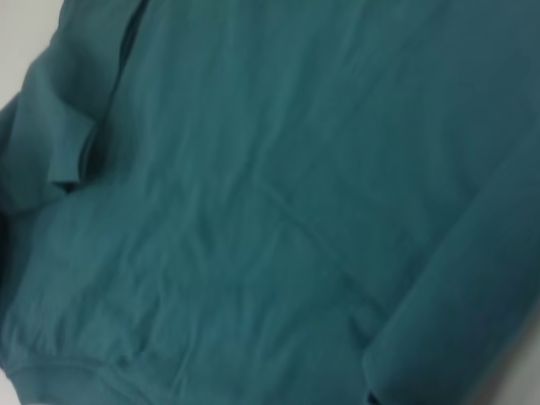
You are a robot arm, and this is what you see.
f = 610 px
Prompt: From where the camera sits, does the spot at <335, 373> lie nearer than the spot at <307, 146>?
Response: Yes

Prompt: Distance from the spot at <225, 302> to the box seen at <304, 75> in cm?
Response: I don't see the box anywhere in the frame.

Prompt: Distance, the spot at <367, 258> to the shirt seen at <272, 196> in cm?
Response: That's roughly 6.4 cm.

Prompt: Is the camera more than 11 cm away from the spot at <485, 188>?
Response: Yes

